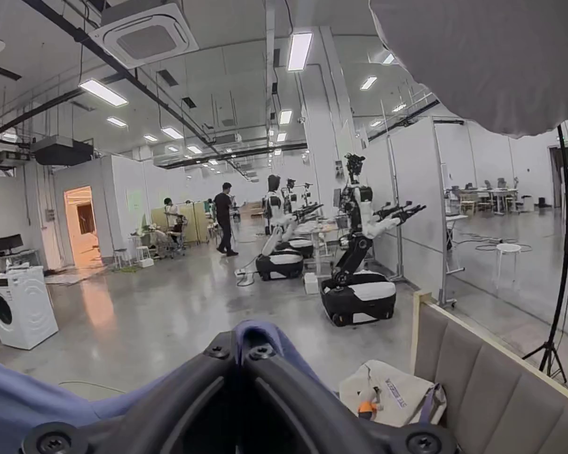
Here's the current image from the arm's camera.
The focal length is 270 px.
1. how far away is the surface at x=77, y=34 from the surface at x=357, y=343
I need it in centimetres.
443.6 centimetres.
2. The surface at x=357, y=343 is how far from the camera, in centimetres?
205.8 centimetres.
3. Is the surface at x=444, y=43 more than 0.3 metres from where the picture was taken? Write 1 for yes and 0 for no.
1
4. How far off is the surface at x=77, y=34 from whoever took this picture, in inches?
76.3 inches.
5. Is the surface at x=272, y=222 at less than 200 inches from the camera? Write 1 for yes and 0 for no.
1
